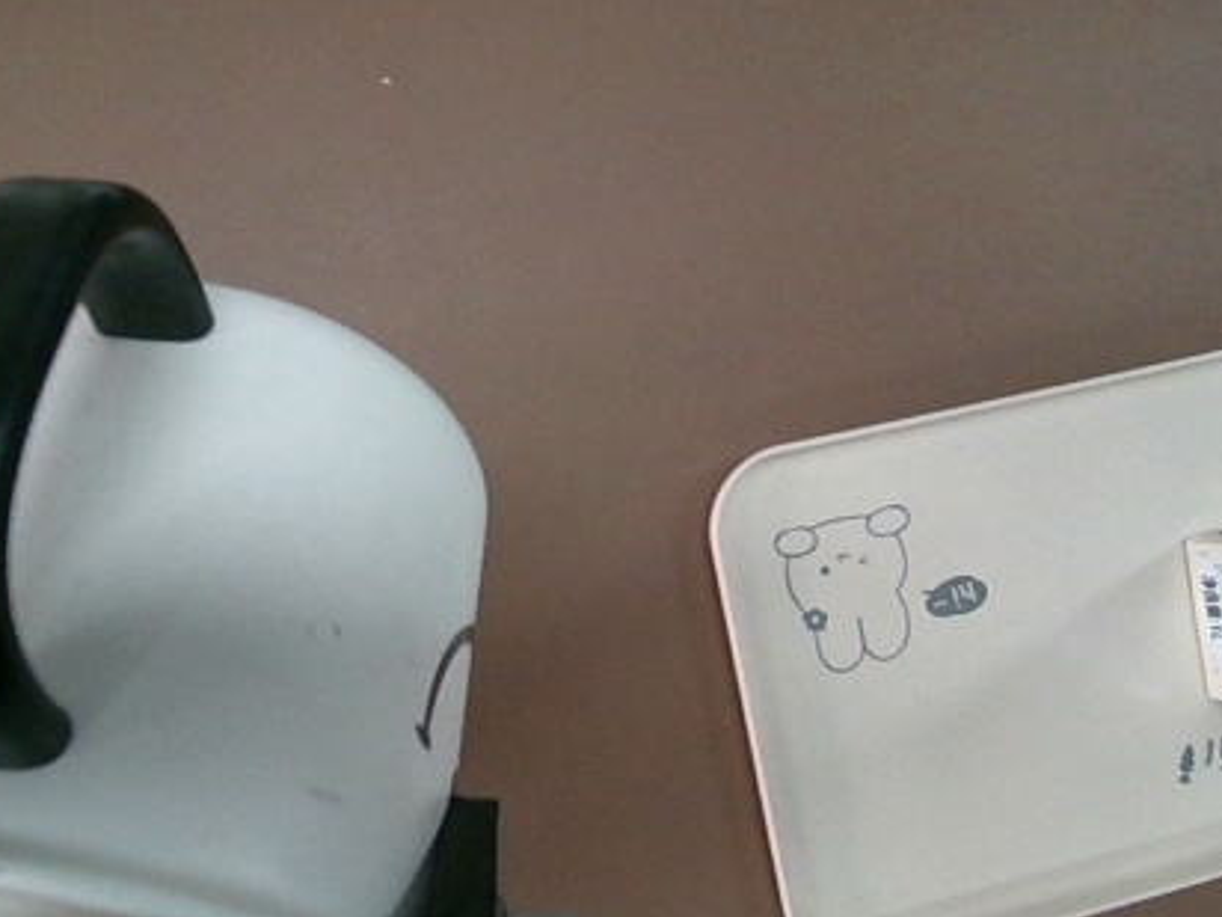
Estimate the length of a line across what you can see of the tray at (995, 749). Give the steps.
True span ~ 21.7 cm
Edges: (1020, 398), (1129, 899)
Span in the image = sqrt((1129 - 1020)**2 + (899 - 398)**2) = 513 px
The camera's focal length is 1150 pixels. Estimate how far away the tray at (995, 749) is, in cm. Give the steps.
Depth = focal length * true span / span in the image = 1150 * 21.7 / 513 = 48.6 cm
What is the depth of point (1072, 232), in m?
0.49
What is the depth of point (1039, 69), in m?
0.49
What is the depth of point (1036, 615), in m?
0.48
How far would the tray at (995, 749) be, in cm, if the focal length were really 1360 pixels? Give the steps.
Depth = focal length * true span / span in the image = 1360 * 21.7 / 513 = 57.5 cm
